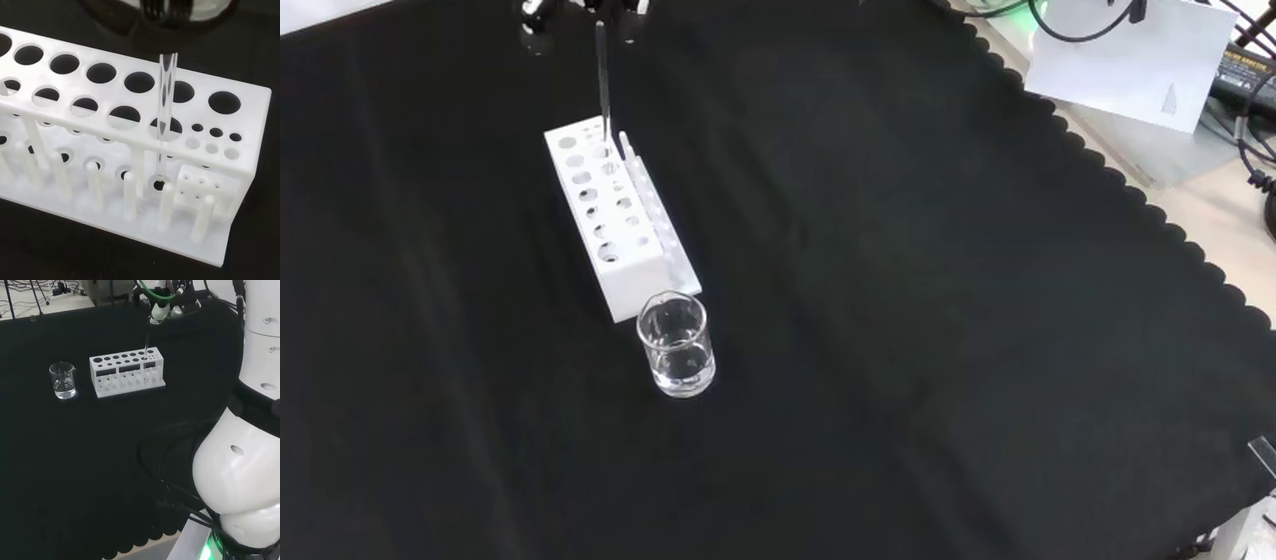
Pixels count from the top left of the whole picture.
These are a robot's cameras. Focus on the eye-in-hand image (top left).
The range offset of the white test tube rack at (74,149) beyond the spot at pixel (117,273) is 5.3 cm.
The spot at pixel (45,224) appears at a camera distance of 33.1 cm.
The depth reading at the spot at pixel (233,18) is 45.9 cm.
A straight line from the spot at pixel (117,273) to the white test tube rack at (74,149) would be 11.2 cm long.
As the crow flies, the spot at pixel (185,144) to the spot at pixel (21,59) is 14.6 cm.
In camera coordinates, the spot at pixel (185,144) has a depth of 26.7 cm.
